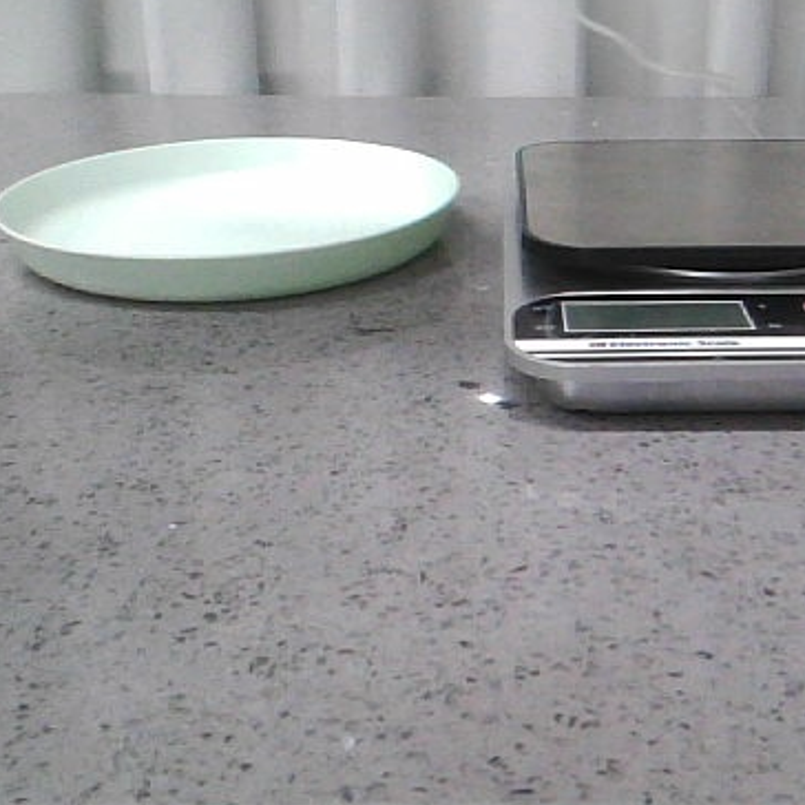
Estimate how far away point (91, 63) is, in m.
0.810
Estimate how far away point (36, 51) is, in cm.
76.5
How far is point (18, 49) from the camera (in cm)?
76.0
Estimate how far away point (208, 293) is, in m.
0.373
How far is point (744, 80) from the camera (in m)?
0.760
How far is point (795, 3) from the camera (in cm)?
79.2
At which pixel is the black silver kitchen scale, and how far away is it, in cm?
(697, 301), 32.6 cm
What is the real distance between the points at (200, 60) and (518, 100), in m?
0.224
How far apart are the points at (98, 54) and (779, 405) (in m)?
0.695
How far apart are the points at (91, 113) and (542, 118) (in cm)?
33.3
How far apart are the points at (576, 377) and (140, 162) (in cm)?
31.5
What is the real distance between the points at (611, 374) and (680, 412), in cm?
2.6
